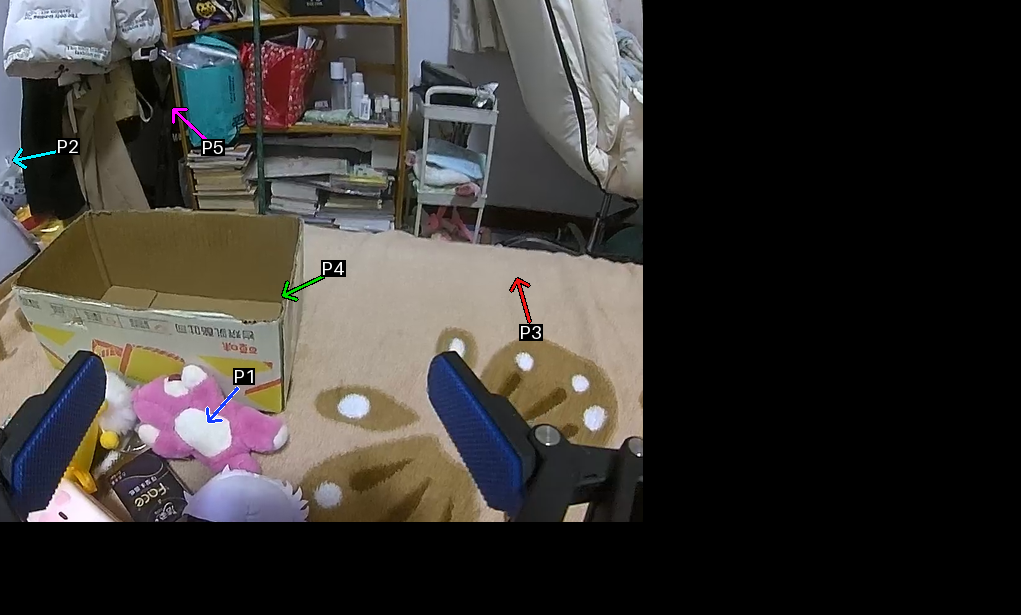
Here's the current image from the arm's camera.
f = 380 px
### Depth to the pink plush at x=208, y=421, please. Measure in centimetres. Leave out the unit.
25.0

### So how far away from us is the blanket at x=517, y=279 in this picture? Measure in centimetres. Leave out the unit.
45.8

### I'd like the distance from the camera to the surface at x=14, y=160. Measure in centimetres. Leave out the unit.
92.6

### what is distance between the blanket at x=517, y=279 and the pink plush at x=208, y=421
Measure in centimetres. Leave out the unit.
40.8

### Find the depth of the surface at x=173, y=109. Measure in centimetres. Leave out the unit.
112.6

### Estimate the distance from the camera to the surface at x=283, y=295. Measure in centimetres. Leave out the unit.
40.3

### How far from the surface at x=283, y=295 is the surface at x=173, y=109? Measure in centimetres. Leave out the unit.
100.4

